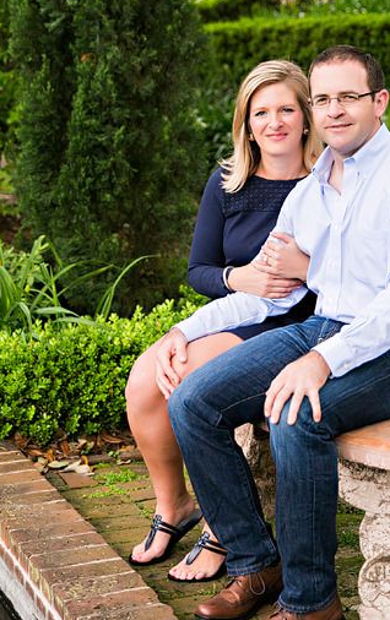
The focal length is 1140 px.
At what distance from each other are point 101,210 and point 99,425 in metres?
1.17

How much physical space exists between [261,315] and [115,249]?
1.96 metres

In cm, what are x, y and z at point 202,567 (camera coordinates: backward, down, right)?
(-354, 78, 3)

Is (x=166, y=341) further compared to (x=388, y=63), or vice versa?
(x=388, y=63)

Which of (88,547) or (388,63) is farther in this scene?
(388,63)

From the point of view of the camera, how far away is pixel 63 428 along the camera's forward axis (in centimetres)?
480

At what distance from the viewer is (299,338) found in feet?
10.8

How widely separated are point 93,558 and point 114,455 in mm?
1172

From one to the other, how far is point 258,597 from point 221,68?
10.00 metres

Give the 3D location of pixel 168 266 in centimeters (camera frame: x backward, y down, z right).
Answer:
(-571, -22, -13)

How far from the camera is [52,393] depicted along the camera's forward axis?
4629 millimetres

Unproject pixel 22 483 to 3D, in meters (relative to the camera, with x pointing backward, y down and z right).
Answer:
(-4.13, 0.61, -0.61)

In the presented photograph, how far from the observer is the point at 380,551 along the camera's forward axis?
10.1 ft

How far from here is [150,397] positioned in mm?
3527

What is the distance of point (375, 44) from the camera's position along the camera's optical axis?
426 inches

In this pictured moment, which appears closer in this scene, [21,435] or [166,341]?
[166,341]

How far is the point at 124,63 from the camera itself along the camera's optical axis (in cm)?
538

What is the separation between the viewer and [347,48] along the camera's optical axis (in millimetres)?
3176

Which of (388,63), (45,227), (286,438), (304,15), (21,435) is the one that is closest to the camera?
(286,438)

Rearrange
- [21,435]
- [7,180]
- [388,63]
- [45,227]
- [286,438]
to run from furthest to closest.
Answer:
[388,63] > [7,180] > [45,227] > [21,435] > [286,438]

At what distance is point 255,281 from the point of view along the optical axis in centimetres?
353

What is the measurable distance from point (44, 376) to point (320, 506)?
1955 millimetres

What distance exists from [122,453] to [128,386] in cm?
116
